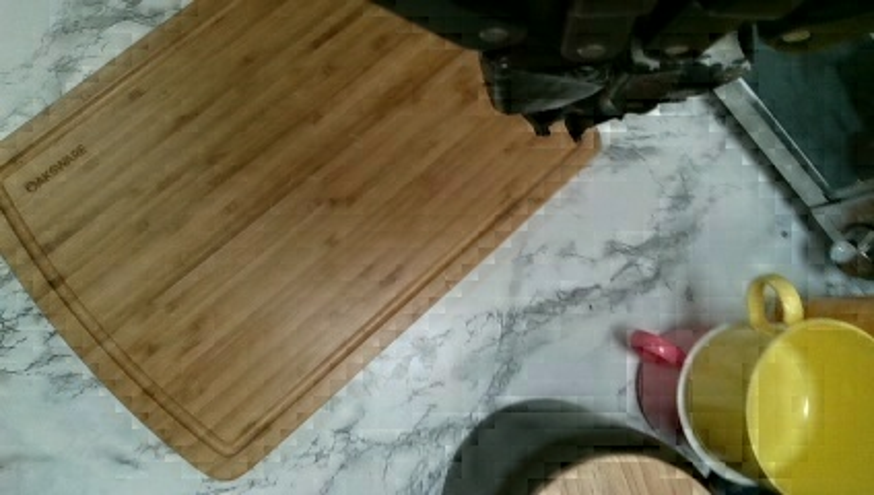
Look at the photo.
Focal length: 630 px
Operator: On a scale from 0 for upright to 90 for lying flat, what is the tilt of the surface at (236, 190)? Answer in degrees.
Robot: Around 88°
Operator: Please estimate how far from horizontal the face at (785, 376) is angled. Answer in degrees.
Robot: Around 21°
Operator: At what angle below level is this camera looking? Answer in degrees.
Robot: Around 77°
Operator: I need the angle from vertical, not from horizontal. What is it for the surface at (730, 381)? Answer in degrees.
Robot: Around 3°
